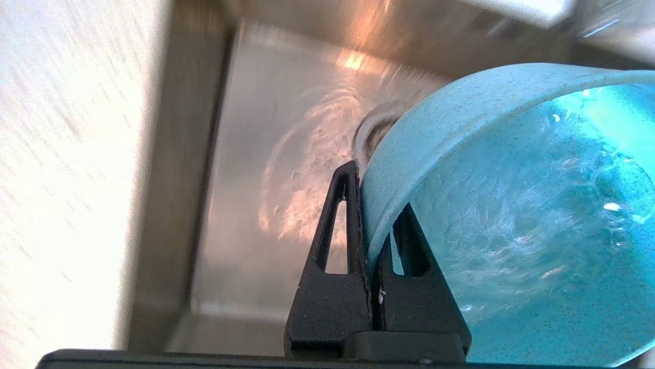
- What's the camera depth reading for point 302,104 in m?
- approx. 0.431 meters
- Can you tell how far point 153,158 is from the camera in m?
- approx. 0.221 meters
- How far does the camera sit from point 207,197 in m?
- approx. 0.426 meters
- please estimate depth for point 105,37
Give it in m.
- approx. 0.196 meters
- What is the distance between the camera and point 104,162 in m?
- approx. 0.205 meters
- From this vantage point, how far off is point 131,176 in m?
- approx. 0.209 meters
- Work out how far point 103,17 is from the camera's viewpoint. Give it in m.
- approx. 0.194 meters
